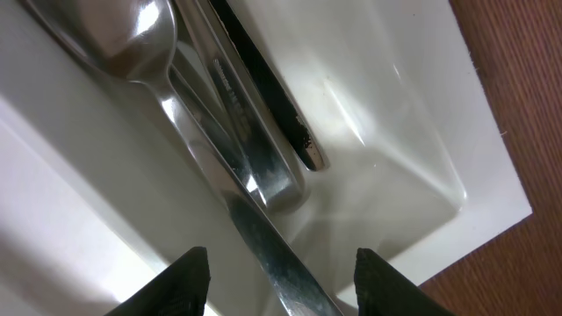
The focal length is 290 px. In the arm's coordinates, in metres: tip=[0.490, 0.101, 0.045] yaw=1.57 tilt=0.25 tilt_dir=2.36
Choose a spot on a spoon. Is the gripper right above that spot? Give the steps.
Spoon: at (141, 32)
Spot straight below the gripper: (273, 245)
Gap right in the image ≈ -0.043 m
Gap up in the image ≈ 0.074 m
Image right, in the arm's axes = (cos(yaw), sin(yaw)) = (cos(1.57), sin(1.57)) = (0.001, 1.000)
Image up, in the arm's axes = (-sin(yaw), cos(yaw)) = (-1.000, 0.001)
Move = gap right · image right + gap up · image up = -0.043 · (0.001, 1.000) + 0.074 · (-1.000, 0.001) = (-0.074, -0.043) m
Target = tip + move = (0.490, 0.101) + (-0.074, -0.043) = (0.416, 0.058) m
Length of the move = √((-0.074)² + (-0.043)²) = 0.086 m
Lined up (within 0.02 m)? 0.086 ≥ 0.02, so no
